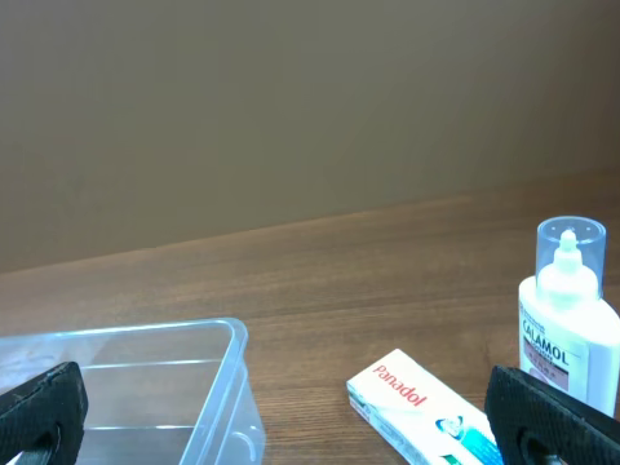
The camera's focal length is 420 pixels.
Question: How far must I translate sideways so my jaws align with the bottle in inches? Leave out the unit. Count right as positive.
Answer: +5.5

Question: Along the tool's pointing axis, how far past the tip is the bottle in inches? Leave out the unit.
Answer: 3.9

